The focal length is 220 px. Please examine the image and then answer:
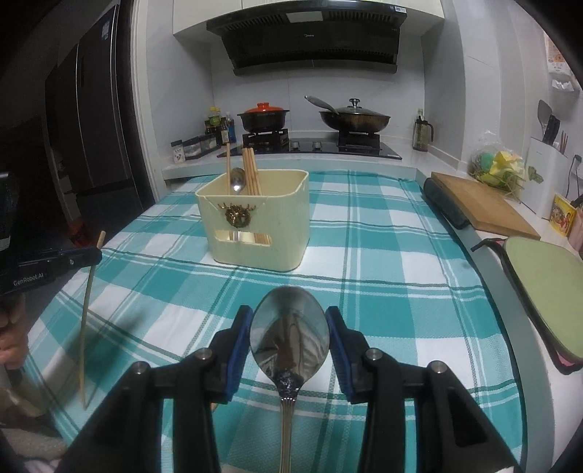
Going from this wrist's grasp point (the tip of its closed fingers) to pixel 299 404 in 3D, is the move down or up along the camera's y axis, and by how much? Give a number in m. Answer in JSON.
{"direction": "down", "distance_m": 0.113}

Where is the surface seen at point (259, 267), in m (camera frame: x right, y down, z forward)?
(-0.044, 0.024, 0.351)

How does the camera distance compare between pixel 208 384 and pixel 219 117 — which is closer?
pixel 208 384

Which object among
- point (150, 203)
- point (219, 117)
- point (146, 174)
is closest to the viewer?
point (146, 174)

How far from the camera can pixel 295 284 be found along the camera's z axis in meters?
0.321

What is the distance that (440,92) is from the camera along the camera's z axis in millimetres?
660

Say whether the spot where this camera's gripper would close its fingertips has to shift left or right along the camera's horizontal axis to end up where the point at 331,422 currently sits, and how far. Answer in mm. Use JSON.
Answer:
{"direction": "right", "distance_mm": 39}

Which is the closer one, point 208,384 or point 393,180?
point 208,384

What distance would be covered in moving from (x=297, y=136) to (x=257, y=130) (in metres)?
0.325

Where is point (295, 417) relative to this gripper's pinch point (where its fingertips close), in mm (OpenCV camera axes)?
(6, 122, 41)

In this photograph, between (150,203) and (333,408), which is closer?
(333,408)

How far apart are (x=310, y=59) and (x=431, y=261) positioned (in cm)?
112.0

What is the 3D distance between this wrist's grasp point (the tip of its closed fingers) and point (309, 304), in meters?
0.023

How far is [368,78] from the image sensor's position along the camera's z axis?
88.3 cm

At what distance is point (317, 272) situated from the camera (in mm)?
339

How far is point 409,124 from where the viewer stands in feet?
3.203

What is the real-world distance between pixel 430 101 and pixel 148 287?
137.7 centimetres

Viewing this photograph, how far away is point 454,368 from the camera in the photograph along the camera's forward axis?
0.178 m

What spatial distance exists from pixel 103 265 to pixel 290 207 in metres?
0.449

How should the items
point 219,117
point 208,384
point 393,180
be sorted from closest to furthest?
point 208,384 < point 393,180 < point 219,117

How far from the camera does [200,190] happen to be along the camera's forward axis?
0.327 metres

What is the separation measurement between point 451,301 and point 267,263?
0.944ft

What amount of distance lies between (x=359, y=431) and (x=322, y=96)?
1349 mm

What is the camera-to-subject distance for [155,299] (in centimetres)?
30.4

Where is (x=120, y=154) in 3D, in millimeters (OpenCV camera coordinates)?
(-791, -461, 759)

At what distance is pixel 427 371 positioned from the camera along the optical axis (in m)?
0.067

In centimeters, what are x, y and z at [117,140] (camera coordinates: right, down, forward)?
(-79.7, -51.9, 71.8)
